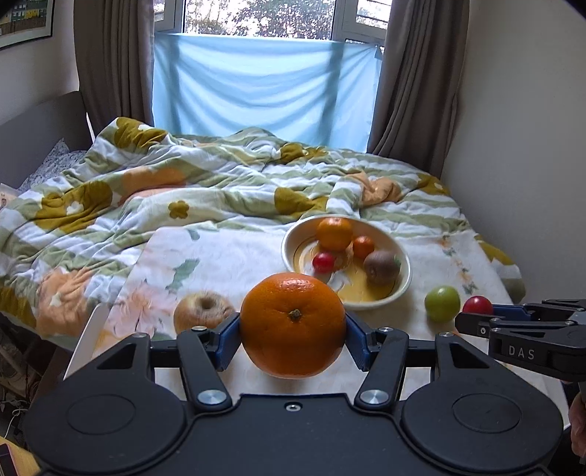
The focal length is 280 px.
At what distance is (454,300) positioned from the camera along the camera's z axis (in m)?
0.32

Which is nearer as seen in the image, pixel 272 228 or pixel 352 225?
pixel 352 225

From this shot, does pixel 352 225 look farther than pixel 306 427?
Yes

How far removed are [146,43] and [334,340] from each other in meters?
1.55

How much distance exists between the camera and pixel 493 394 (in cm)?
4.9

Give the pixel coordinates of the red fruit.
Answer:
(477, 305)

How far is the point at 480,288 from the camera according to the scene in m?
0.40

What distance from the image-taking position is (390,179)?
105.6 centimetres

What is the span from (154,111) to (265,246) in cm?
141.0

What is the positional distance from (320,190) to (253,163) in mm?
321

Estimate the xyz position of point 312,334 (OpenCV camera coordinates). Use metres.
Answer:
(0.008, 0.041, 0.113)

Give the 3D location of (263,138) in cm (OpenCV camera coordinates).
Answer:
(-13.6, -47.0, 123.4)

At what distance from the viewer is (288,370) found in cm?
11.4

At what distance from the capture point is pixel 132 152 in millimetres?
923

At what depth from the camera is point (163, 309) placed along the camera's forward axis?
1.052ft

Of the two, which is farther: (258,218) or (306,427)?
(258,218)

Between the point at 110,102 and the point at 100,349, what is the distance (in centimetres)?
146.9

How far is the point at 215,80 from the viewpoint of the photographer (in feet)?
4.33
